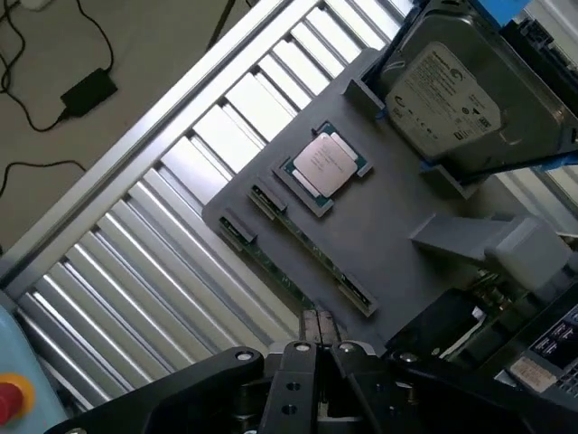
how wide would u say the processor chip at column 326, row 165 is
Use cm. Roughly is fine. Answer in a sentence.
The estimated width of the processor chip at column 326, row 165 is 4 cm.
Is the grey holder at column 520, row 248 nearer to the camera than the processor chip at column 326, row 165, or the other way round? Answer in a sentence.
Of the grey holder at column 520, row 248 and the processor chip at column 326, row 165, the one nearer the lens is the grey holder.
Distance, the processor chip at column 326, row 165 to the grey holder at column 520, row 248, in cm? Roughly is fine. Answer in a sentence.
The segment joining the processor chip at column 326, row 165 and the grey holder at column 520, row 248 has a length of 16 cm.
